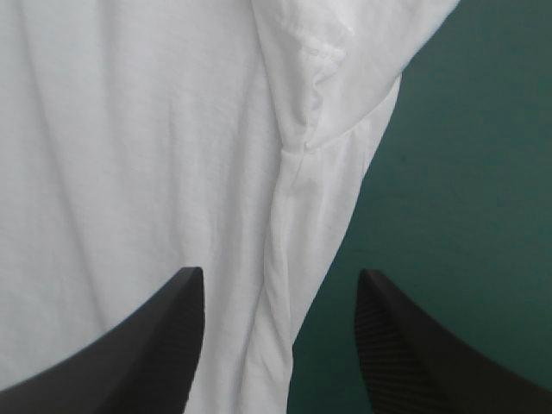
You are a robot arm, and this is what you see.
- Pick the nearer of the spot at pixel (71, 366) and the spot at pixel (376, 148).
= spot at pixel (71, 366)
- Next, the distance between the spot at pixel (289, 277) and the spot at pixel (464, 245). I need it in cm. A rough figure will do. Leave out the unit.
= 9
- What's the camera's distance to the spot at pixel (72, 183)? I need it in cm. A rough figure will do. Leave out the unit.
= 23
